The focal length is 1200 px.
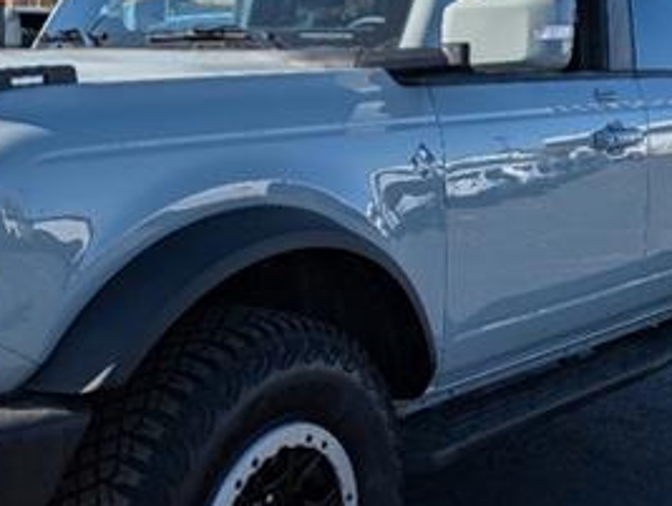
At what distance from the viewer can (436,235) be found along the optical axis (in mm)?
3185

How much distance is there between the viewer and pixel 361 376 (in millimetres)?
2874

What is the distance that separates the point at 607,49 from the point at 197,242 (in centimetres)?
210

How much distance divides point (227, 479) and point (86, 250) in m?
0.60

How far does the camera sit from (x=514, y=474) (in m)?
4.59

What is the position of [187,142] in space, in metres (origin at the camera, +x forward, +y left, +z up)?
(2.57, 0.32, 0.24)

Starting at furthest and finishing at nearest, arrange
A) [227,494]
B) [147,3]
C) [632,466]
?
[632,466] → [147,3] → [227,494]

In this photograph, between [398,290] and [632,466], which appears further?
[632,466]

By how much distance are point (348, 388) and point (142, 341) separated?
65cm

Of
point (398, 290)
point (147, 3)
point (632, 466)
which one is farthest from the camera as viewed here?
point (632, 466)

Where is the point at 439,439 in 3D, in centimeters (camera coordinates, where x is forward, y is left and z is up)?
(325, -27, -50)

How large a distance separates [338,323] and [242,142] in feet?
2.16

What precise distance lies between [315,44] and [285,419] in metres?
1.16

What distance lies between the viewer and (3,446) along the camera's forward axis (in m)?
2.16

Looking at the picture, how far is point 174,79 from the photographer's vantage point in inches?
104

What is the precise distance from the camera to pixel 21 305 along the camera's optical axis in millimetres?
2249

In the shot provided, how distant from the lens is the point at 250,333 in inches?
103

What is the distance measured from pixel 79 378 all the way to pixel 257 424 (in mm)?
482

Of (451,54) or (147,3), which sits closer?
(451,54)

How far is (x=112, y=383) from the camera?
231cm

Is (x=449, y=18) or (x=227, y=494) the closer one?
(x=227, y=494)

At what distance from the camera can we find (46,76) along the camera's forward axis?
241 centimetres

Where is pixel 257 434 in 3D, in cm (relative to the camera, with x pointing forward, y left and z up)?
(263, 17, -40)
